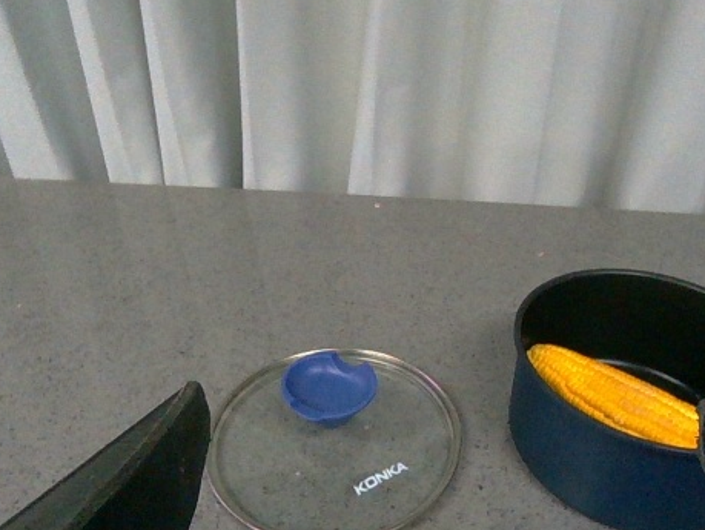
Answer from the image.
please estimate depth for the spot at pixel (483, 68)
~654 mm

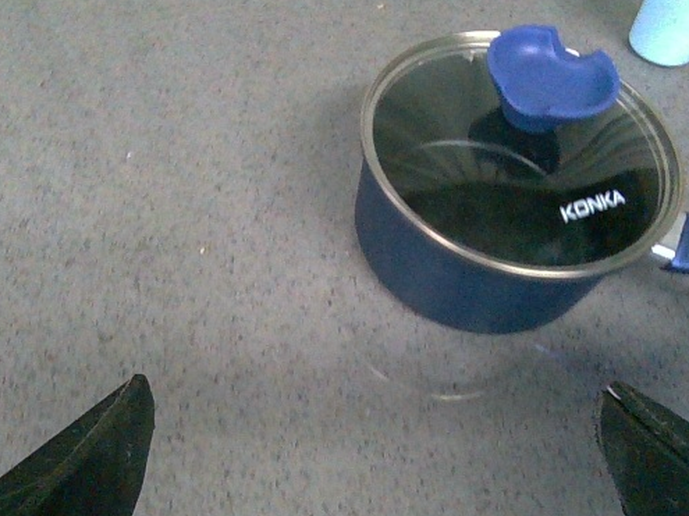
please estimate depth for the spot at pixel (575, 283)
~260 mm

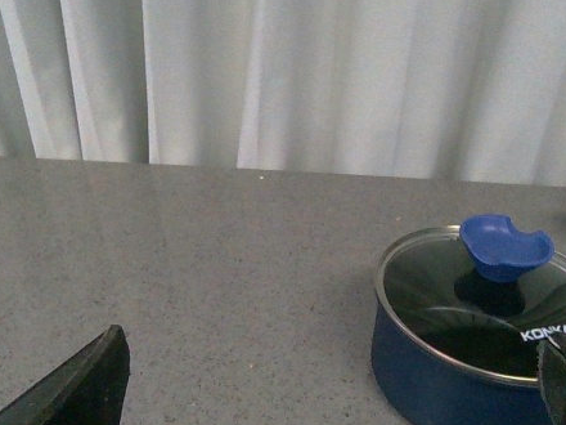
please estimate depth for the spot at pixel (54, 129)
~724 mm

